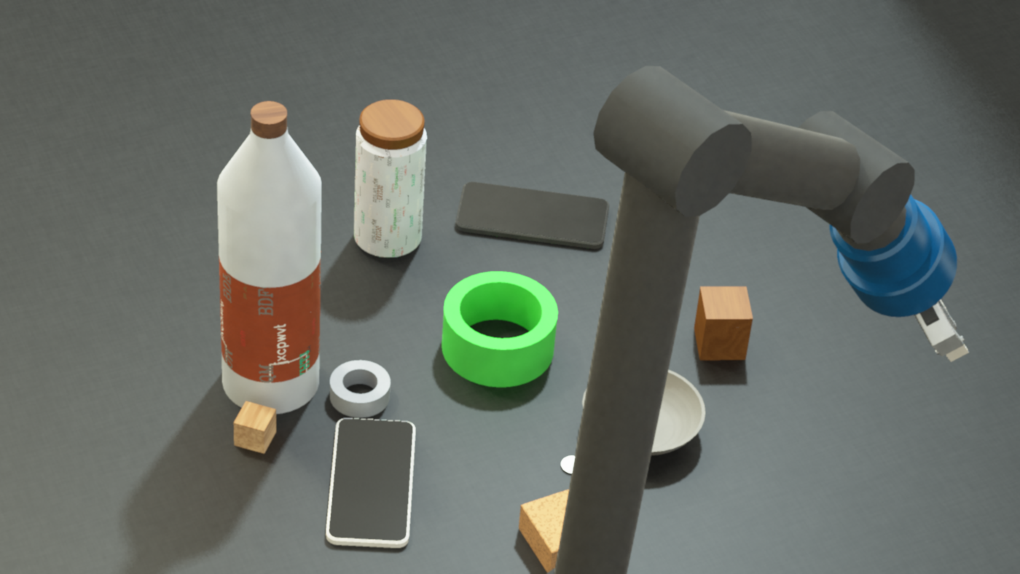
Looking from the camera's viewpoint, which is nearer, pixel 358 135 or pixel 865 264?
pixel 865 264

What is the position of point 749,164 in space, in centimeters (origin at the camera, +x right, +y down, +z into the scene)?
(15.0, -7.7, 153.8)

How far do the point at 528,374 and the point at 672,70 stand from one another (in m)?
0.507

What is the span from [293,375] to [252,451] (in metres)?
0.076

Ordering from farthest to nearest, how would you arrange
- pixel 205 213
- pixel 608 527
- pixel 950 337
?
pixel 205 213, pixel 950 337, pixel 608 527

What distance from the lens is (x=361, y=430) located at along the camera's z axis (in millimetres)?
2179

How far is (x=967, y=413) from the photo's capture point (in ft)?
7.393

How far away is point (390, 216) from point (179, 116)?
30.9 centimetres

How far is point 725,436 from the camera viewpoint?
2212mm

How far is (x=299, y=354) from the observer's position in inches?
85.07

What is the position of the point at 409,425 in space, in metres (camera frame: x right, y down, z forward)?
(-0.090, 0.123, 2.187)

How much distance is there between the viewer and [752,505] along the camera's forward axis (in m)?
2.152

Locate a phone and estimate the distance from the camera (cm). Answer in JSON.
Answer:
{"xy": [532, 215], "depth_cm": 240.9}

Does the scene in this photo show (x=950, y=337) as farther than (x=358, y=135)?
No

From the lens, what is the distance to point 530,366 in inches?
88.01

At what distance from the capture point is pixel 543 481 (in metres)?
2.158

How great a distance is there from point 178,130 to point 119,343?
0.314 metres

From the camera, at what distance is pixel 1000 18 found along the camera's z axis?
2.716 m
